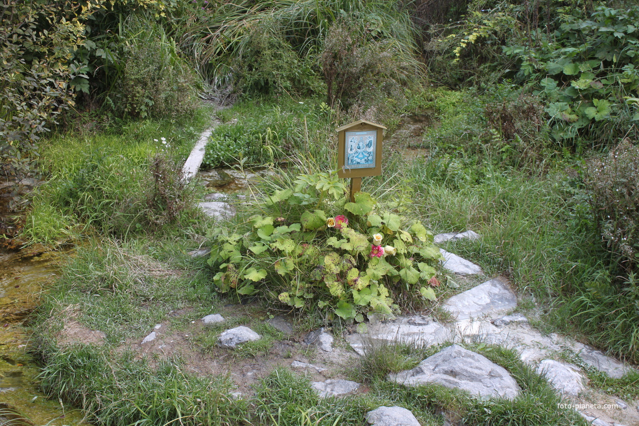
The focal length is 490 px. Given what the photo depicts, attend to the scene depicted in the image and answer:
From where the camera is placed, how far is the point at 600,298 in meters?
3.39

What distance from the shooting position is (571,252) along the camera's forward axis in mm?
3814

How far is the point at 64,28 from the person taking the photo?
5.18m

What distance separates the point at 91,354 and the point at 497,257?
3.05 metres

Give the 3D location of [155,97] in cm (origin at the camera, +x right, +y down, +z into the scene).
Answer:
(-218, -154, 652)

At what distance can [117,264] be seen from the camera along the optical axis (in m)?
3.82

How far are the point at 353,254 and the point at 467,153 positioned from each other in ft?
9.47

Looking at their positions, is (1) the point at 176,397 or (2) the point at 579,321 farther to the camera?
(2) the point at 579,321

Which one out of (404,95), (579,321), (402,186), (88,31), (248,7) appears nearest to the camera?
(579,321)

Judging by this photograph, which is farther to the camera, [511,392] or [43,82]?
[43,82]

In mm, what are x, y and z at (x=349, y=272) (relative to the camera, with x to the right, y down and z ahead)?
(201, 408, 3336)

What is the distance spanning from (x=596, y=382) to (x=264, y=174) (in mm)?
4055

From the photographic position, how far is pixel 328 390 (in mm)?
2695

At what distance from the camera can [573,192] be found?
4.57 metres

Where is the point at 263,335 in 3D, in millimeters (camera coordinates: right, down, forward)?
(-363, 797, 3199)

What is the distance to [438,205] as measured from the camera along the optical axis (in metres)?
4.72

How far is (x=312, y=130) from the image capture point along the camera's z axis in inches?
243

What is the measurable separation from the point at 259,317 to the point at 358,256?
830mm

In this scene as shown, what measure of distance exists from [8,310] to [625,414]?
4006 millimetres

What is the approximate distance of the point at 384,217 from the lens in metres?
3.67

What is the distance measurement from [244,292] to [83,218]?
7.16 ft

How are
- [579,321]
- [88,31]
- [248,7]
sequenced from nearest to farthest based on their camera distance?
[579,321]
[88,31]
[248,7]

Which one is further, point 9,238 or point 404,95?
point 404,95
